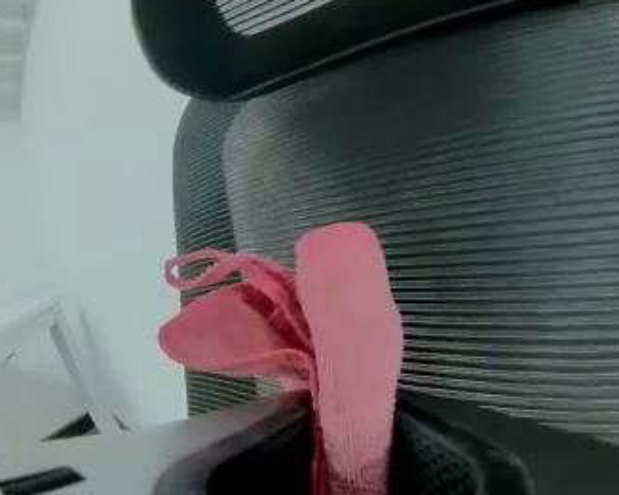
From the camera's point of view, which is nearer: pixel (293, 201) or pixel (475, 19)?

pixel (475, 19)

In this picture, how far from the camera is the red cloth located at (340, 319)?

8.2 cm

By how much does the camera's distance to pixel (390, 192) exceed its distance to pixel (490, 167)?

3.1 cm

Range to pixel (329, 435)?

7.5 cm

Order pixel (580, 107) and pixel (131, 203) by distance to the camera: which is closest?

pixel (580, 107)

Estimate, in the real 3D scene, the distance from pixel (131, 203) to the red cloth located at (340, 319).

51.1 cm

